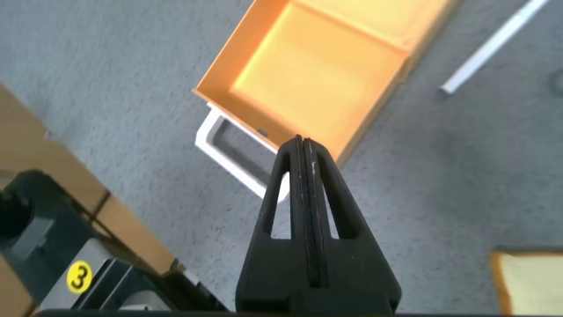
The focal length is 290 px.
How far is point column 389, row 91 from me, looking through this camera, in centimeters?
32.4 cm

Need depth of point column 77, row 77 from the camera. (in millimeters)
509 mm

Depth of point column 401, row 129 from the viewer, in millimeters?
336 mm

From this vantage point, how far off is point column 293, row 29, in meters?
0.391 m

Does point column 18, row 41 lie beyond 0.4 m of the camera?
Yep

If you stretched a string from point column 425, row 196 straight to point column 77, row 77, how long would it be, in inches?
23.3 in

